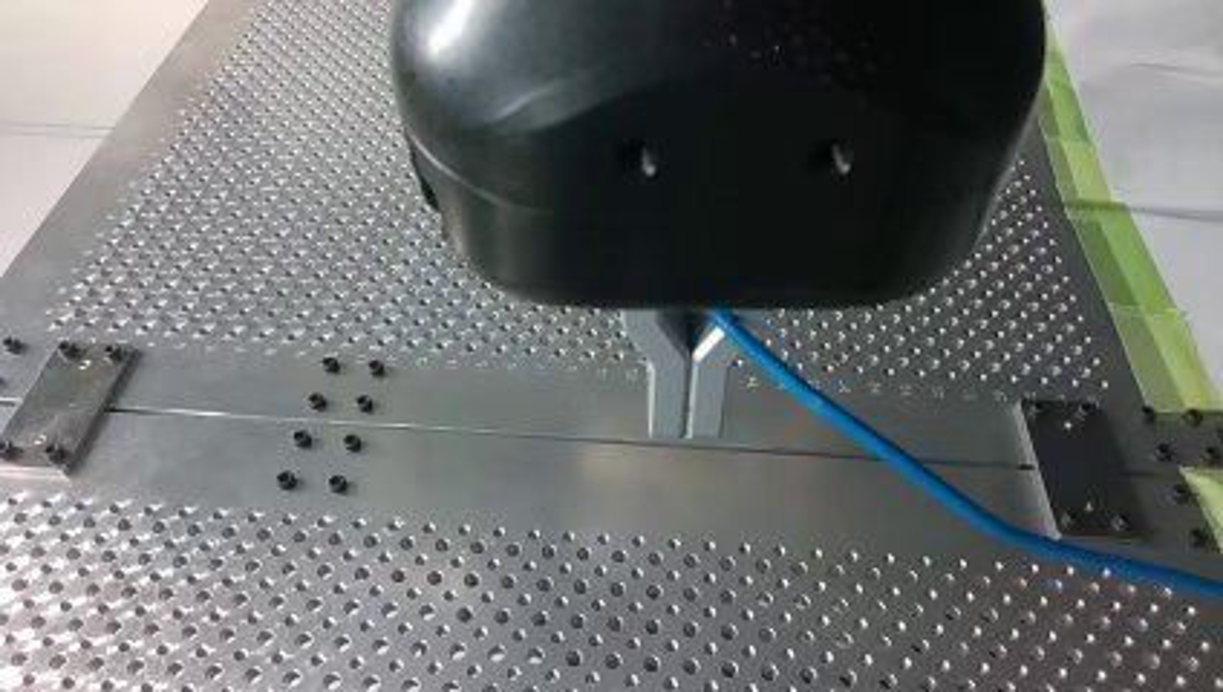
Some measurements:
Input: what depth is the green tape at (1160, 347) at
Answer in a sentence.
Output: Measured from the camera, the green tape at (1160, 347) is 602 millimetres away.
